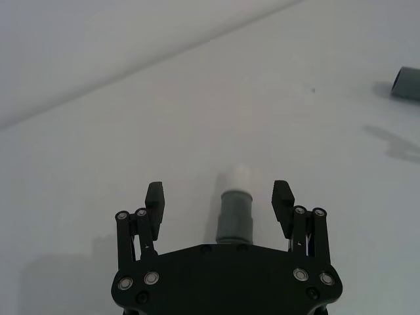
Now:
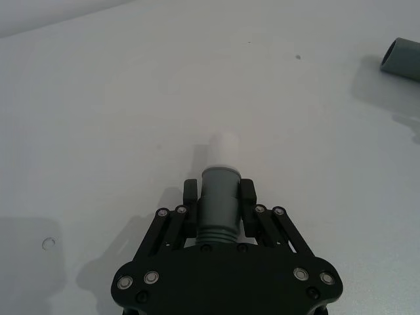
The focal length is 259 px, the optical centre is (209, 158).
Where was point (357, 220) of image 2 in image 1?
[372, 237]
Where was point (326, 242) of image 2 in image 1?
[343, 256]
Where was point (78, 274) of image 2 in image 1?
hidden
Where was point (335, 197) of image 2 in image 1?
[350, 217]
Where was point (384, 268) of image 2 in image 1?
[399, 277]
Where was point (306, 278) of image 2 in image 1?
on the gripper
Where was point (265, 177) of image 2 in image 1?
hidden
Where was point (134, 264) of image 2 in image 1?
on the gripper
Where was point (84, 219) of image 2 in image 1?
hidden
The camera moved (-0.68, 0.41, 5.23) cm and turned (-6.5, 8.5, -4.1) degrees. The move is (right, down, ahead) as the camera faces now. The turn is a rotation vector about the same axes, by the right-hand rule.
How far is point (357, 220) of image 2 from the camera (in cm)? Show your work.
Same point in image 1: (372, 237)
Lens distortion: small
With the camera's turn undone = (372, 237) rotated by (6.5, -8.5, 4.1) degrees = (315, 210)
Parallax in x = 315 - 357 = -42 px
Pixels from centre = 315 - 209 = 106 px
Depth = (focal length * move right - pixels from centre * move ahead) / parallax = (259 * (-0.68) - 106 * 5.23) / (-42) = (-176.12 - 554.38) / (-42) = -730.5 / (-42) = 17.4 cm
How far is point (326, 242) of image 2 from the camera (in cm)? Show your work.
Same point in image 1: (343, 256)
Lens distortion: small
With the camera's turn undone = (343, 256) rotated by (6.5, -8.5, 4.1) degrees = (288, 226)
Parallax in x = 288 - 326 = -38 px
Pixels from centre = 288 - 209 = 79 px
Depth = (focal length * move right - pixels from centre * move ahead) / parallax = (259 * (-0.68) - 79 * 5.23) / (-38) = (-176.12 - 413.17) / (-38) = -589.29 / (-38) = 15.5 cm
